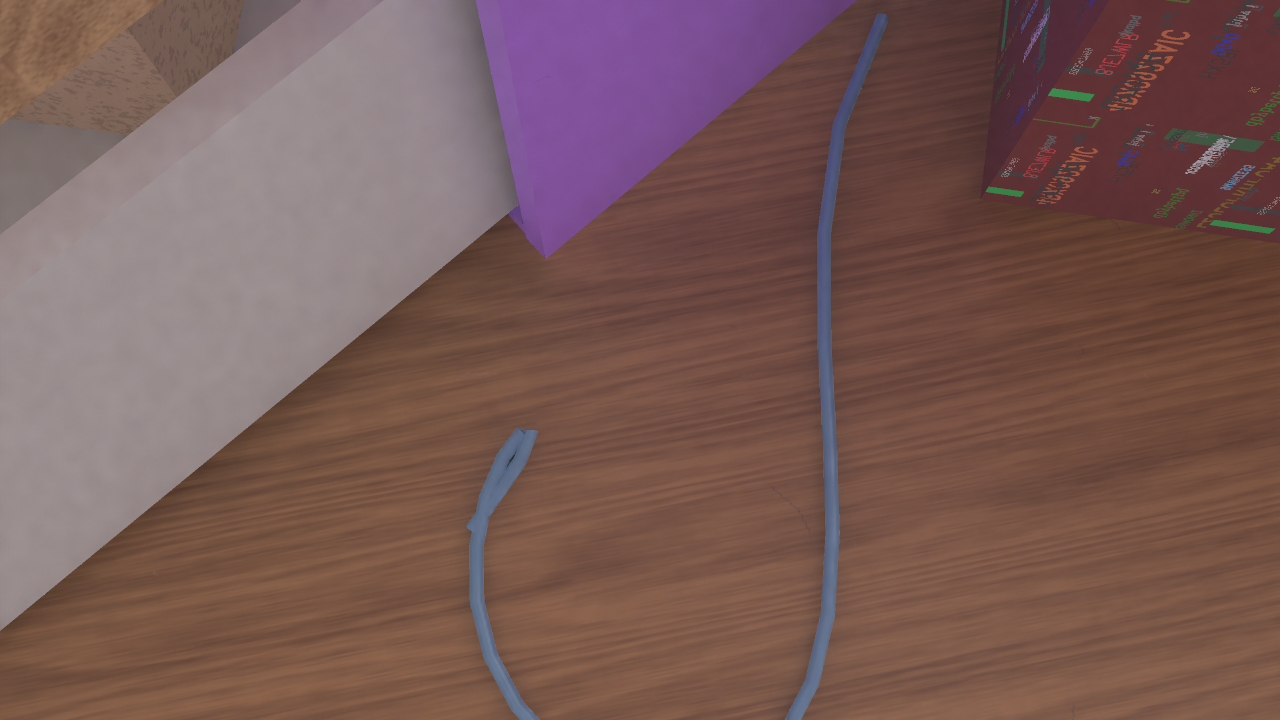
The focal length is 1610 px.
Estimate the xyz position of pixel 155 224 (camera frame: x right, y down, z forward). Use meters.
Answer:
(-0.074, -0.021, 0.245)

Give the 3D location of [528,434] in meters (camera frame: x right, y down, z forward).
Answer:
(-0.025, 0.017, 0.356)

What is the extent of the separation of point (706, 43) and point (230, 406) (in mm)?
124

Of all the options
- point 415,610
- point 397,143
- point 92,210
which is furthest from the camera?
point 415,610

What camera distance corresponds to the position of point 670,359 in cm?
36.3

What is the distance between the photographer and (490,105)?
0.305 m

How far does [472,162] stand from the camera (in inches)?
12.67

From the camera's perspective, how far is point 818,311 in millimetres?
363

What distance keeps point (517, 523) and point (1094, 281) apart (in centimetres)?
14.2

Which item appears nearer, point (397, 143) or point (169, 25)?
point (397, 143)

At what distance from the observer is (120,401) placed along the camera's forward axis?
11.42 inches

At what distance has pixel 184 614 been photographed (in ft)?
1.148

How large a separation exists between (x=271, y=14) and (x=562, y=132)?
0.336 ft

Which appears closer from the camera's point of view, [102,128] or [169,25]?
[169,25]

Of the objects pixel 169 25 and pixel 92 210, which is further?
pixel 169 25

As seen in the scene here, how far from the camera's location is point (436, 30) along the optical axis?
0.262 meters

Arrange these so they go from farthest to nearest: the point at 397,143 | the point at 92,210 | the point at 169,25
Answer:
the point at 169,25
the point at 397,143
the point at 92,210

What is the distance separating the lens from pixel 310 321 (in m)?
0.328

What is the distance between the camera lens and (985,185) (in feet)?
1.205

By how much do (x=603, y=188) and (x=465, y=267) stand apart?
0.038 m

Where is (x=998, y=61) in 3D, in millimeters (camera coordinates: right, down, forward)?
(84, -70, 375)

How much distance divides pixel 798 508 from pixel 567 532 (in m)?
0.051

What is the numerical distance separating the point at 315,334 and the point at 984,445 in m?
0.149
